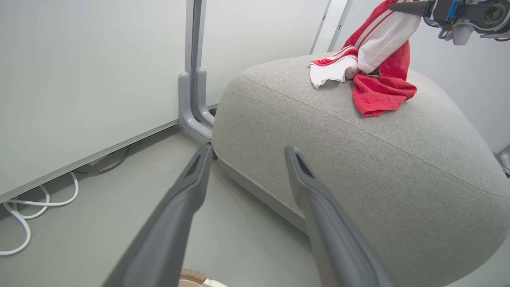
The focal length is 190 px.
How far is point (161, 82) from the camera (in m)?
0.554
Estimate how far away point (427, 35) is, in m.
0.983
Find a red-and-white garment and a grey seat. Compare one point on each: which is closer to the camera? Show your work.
Red-and-white garment: pixel (371, 60), depth ≈ 37.4 cm
Grey seat: pixel (404, 164), depth ≈ 28.2 cm
Compare the depths: 28.2 < 37.4
Closer: grey seat
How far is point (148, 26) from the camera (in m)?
0.448
